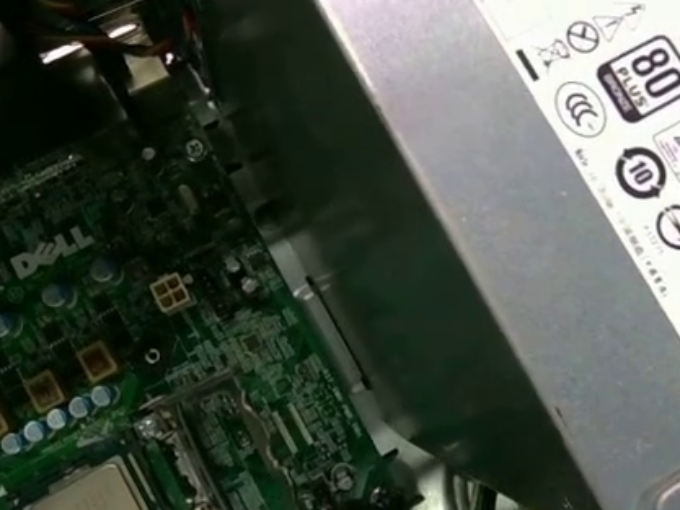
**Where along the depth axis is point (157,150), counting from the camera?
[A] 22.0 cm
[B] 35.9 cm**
A

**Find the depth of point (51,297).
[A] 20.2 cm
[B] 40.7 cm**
A

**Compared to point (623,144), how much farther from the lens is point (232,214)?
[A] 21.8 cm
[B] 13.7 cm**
B

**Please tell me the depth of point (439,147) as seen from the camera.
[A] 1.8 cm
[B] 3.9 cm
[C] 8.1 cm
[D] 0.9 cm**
C

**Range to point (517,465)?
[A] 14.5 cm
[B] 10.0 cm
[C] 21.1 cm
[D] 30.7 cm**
B

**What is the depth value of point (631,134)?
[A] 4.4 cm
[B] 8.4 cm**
B

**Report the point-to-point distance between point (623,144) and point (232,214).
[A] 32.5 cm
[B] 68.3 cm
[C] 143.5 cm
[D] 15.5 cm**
D

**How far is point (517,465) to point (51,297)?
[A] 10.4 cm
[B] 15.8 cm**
B

